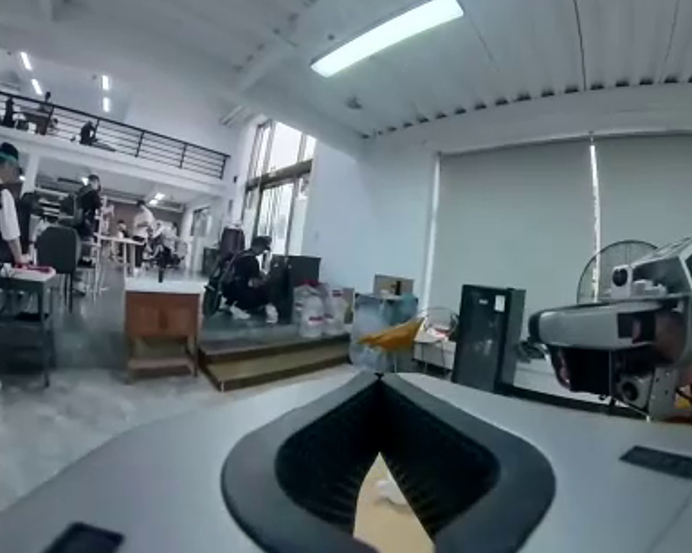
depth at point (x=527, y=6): 3 ft.
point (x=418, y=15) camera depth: 4 ft.
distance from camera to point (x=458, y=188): 10 ft.
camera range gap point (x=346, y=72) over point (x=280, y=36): 2 ft.
